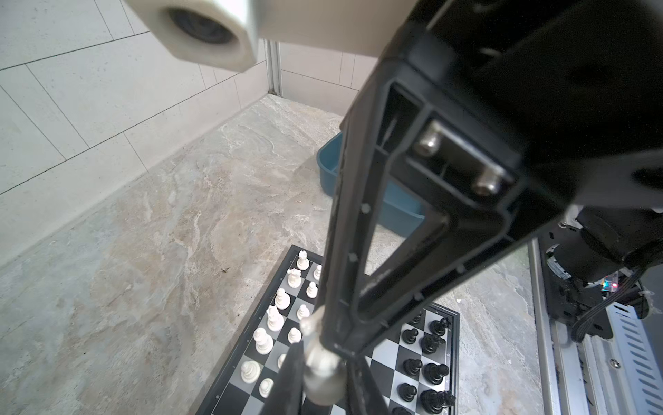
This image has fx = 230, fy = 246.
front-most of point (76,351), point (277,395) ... point (277,395)
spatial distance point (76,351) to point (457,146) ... 43 centimetres
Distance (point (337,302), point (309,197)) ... 39 centimetres
